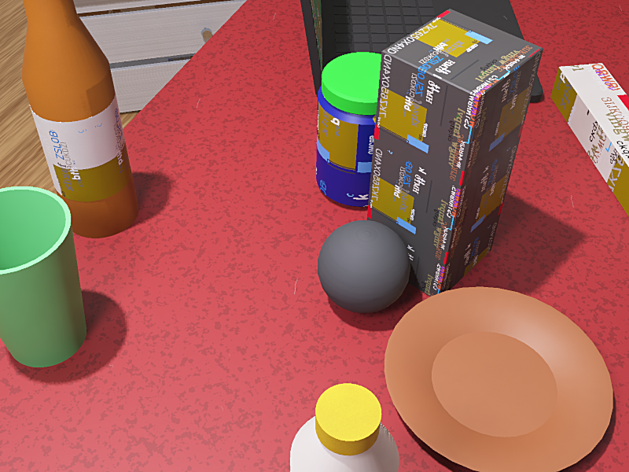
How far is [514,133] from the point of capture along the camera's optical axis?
0.51m

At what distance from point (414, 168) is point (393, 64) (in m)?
0.07

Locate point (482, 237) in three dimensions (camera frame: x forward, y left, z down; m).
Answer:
(0.572, -0.126, 0.001)

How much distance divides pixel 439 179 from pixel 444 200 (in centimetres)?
1.6

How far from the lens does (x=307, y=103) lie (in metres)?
0.74

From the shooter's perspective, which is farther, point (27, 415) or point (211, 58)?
point (211, 58)

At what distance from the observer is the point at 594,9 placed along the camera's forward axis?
87.9cm

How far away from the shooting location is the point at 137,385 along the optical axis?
0.51 m

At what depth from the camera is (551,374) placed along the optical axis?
520 mm

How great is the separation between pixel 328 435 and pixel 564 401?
22.9 centimetres

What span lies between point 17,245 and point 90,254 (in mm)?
87

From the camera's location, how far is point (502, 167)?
0.53m

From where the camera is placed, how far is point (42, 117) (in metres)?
0.53

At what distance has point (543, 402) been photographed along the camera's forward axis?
50.4 cm

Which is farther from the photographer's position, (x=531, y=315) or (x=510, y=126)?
(x=531, y=315)

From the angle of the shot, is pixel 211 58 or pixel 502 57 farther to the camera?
pixel 211 58

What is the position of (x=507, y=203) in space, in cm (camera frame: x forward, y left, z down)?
(64.6, -16.4, -2.8)

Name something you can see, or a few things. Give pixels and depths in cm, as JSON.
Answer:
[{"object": "plate", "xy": [498, 381], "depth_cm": 51.5}, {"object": "cup", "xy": [41, 284], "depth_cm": 46.0}]
